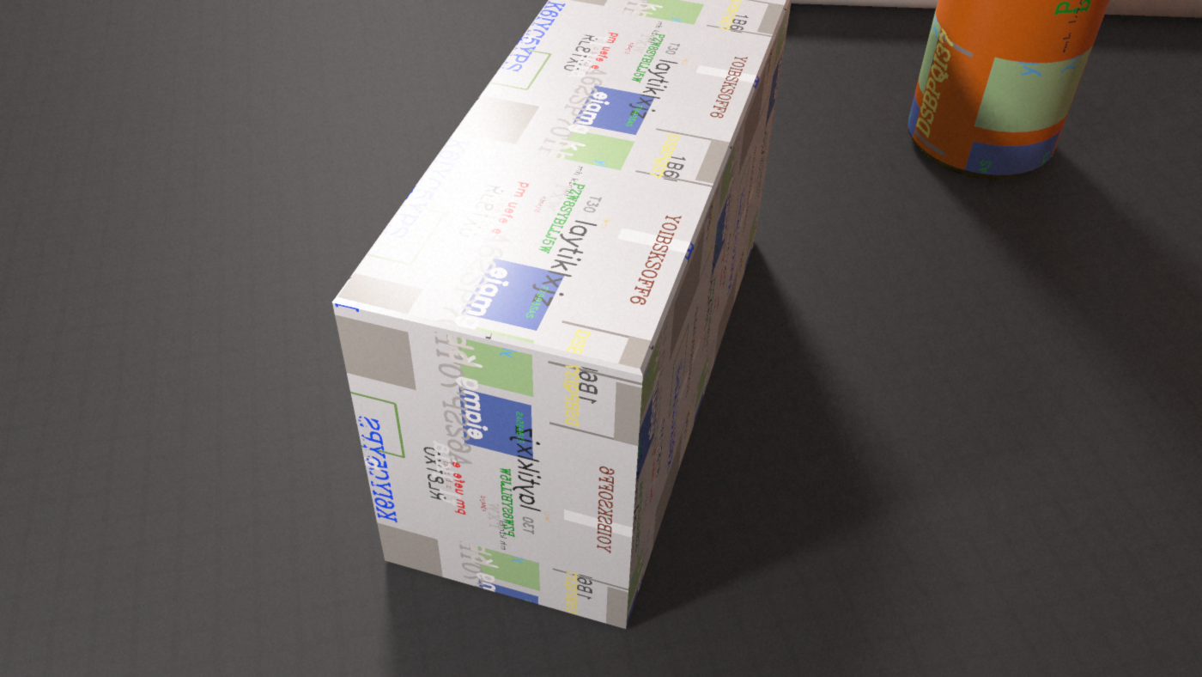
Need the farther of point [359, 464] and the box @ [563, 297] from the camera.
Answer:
Point [359, 464]
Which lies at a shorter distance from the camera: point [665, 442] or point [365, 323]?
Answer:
Point [365, 323]
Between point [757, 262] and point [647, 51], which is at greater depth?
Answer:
Point [757, 262]
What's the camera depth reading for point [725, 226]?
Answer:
About 27.8 centimeters
